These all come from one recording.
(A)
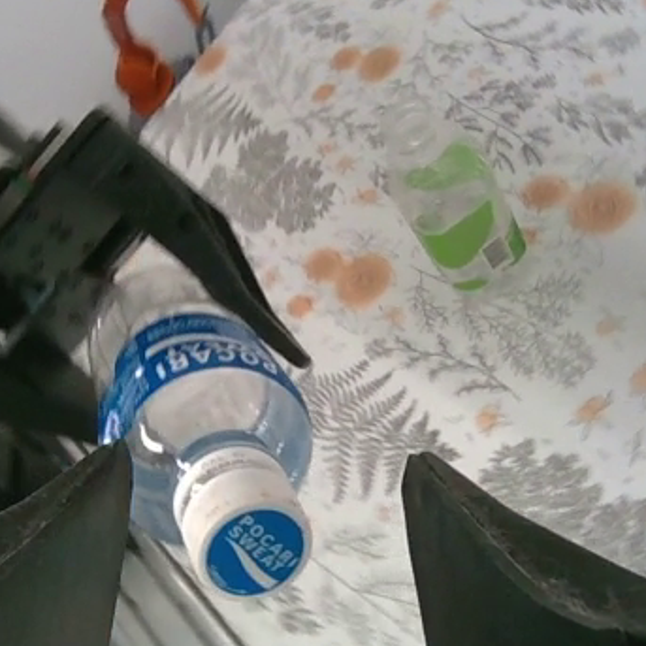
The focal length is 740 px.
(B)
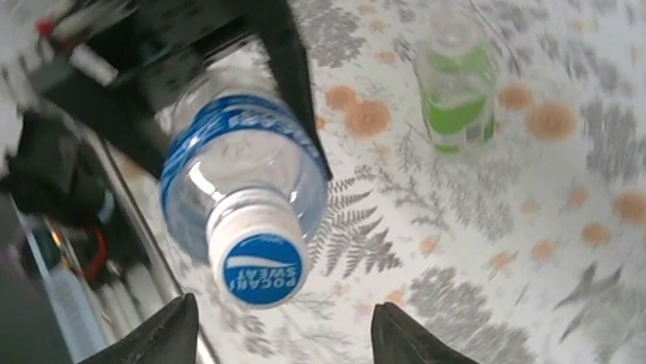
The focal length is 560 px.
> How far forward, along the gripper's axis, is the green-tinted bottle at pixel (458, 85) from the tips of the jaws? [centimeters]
28.4
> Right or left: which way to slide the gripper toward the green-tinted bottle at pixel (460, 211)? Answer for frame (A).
right
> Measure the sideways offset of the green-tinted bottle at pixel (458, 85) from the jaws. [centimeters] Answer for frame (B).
12.9 right
